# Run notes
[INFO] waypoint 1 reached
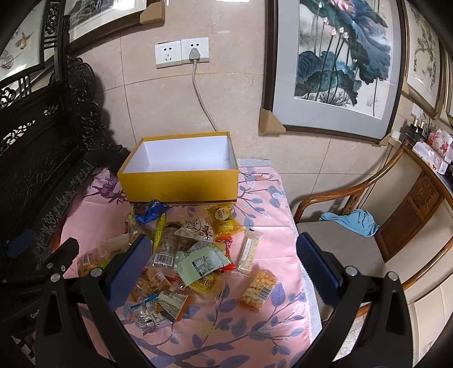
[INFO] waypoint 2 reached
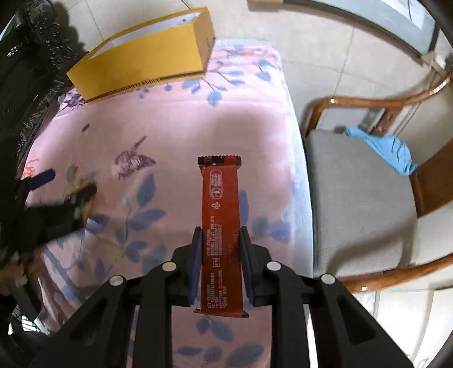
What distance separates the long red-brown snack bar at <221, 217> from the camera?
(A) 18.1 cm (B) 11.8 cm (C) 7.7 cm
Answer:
(B) 11.8 cm
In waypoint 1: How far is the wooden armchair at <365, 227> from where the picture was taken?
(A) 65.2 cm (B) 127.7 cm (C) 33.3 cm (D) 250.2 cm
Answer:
(A) 65.2 cm
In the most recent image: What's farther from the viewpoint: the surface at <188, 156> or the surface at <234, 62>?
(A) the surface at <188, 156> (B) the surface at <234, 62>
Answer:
(B) the surface at <234, 62>
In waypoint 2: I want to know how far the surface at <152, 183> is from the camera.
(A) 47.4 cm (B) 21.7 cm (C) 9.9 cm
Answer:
(B) 21.7 cm
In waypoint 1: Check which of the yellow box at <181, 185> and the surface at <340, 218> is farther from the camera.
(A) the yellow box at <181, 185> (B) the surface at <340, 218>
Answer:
(B) the surface at <340, 218>
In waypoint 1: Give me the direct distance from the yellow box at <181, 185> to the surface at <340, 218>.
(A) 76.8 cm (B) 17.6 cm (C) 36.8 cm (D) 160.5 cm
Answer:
(A) 76.8 cm
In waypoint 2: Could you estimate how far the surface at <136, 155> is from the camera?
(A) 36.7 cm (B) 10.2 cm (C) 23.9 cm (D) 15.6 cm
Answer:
(C) 23.9 cm
